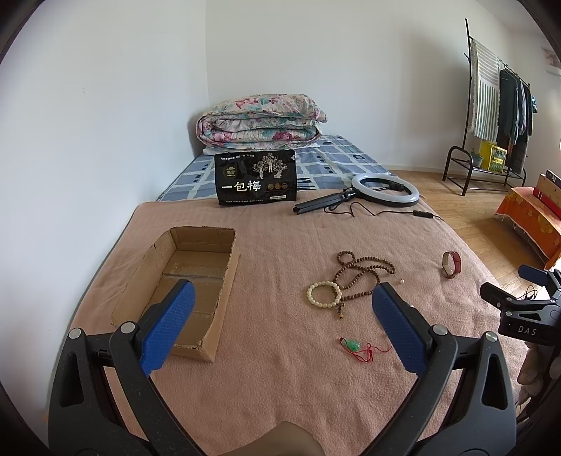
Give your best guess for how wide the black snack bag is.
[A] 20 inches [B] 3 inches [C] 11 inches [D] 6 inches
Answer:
[D] 6 inches
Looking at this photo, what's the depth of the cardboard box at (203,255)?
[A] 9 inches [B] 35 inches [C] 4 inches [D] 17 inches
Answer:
[D] 17 inches
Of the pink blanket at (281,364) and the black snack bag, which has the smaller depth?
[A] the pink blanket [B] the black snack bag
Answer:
[A] the pink blanket
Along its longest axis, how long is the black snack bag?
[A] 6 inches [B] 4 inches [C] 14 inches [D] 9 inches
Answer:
[D] 9 inches
